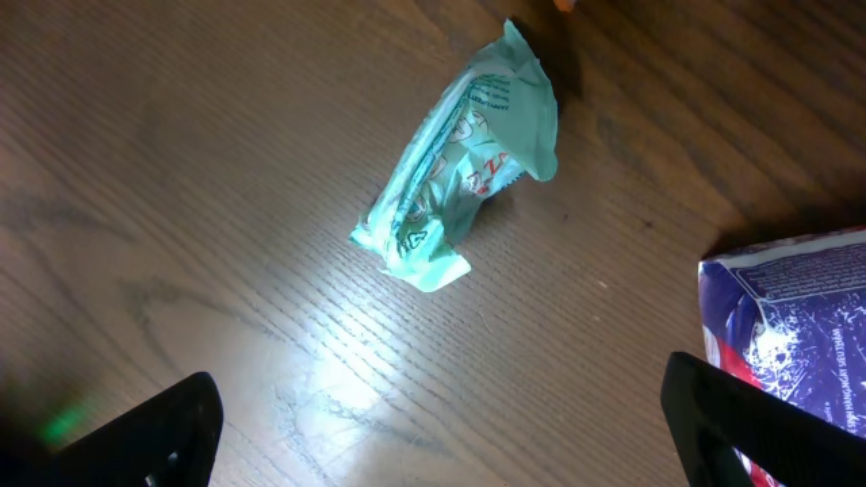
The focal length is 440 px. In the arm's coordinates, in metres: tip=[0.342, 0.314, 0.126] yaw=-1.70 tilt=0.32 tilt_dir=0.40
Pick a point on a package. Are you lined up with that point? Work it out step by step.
Package: at (782, 288)
Spot straight below the gripper: (473, 271)
Gap right in the image ≈ 0.118 m
Gap up in the image ≈ 0.008 m (measured parallel to the ground, though from here the point appears below the landing spot)
Image right, in the arm's axes = (cos(yaw), sin(yaw)) = (cos(-1.70), sin(-1.70)) = (-0.129, -0.992)
Image up, in the arm's axes = (-sin(yaw), cos(yaw)) = (0.992, -0.129)
Move = gap right × image right + gap up × image up = 0.118 × (-0.129, -0.992) + 0.008 × (0.992, -0.129) = (-0.007, -0.118) m
New position = tip + move = (0.342, 0.314) + (-0.007, -0.118) = (0.335, 0.196) m
Distance to move = √((-0.007)² + (-0.118)²) = 0.118 m
Lined up (within 0.02 m)? 0.118 ≥ 0.02, so no
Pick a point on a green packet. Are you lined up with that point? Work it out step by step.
Green packet: at (467, 144)
Spot straight below the gripper: (473, 271)
Gap right in the image ≈ -0.001 m
Gap up in the image ≈ 0.061 m
Image right, in the arm's axes = (cos(yaw), sin(yaw)) = (cos(-1.70), sin(-1.70)) = (-0.129, -0.992)
Image up, in the arm's axes = (-sin(yaw), cos(yaw)) = (0.992, -0.129)
Move = gap right × image right + gap up × image up = -0.001 × (-0.129, -0.992) + 0.061 × (0.992, -0.129) = (0.061, -0.007) m
New position = tip + move = (0.342, 0.314) + (0.061, -0.007) = (0.403, 0.307) m
Distance to move = √(0.061² + (-0.007)²) = 0.061 m
Lined up (within 0.02 m)? 0.061 ≥ 0.02, so no
